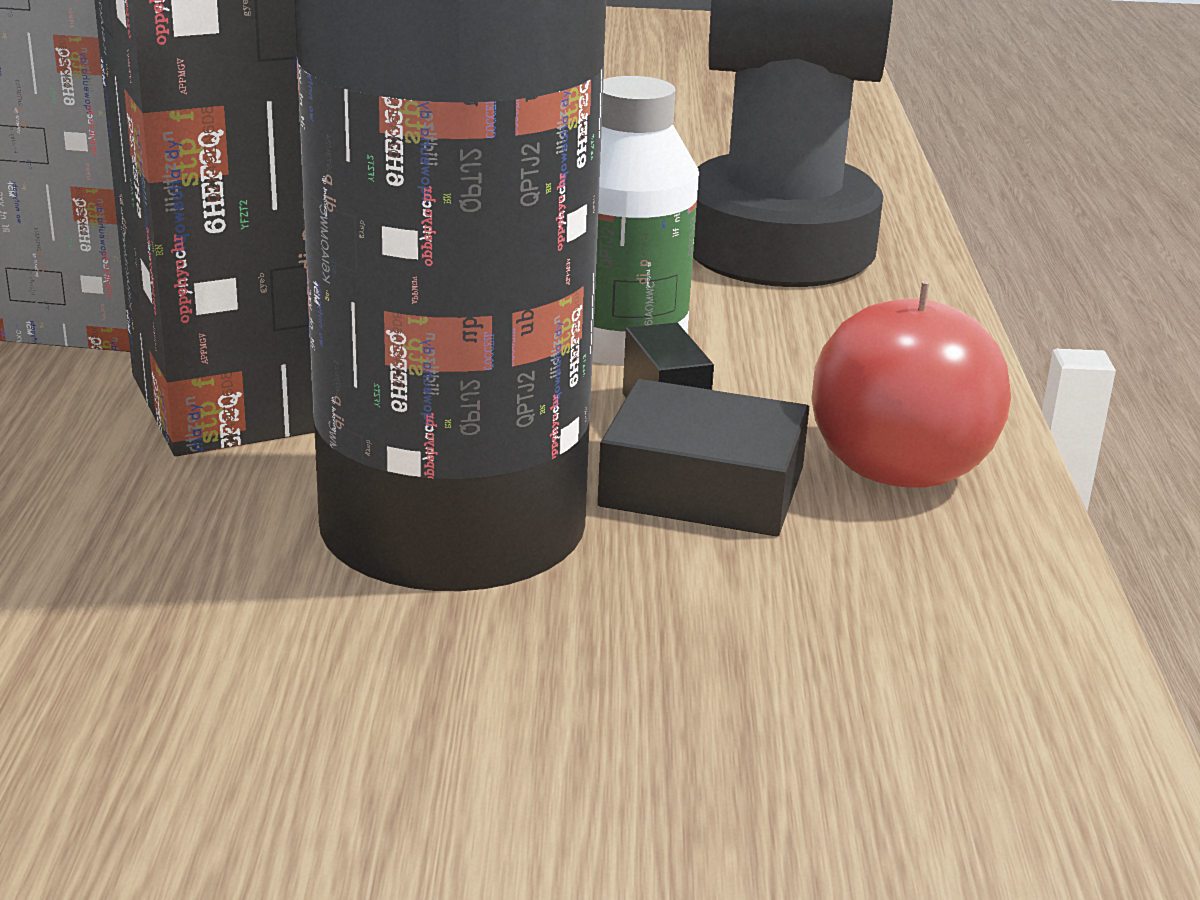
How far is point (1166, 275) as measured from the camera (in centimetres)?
321.9

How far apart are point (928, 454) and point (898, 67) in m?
4.019

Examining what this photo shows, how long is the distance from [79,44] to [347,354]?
196 mm

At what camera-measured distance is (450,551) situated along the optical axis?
1.714 ft

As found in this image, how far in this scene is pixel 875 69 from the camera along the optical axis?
0.720 meters

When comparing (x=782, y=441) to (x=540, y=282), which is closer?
(x=540, y=282)

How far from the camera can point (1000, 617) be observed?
52.8cm

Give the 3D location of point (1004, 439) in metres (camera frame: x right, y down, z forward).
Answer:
(0.150, -0.004, 0.633)

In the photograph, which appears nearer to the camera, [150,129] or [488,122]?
[488,122]

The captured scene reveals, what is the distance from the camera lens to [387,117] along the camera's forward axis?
0.460 m

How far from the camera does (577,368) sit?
520 mm

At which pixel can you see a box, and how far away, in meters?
[703,456], 0.559 meters

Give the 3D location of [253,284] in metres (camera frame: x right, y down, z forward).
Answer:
(-0.117, -0.056, 0.580)

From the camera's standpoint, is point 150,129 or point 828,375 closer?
point 150,129

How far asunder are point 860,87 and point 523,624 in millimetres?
608

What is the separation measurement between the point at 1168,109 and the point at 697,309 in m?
3.775

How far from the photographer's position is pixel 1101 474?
2.520 meters

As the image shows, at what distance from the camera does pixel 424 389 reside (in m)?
0.496
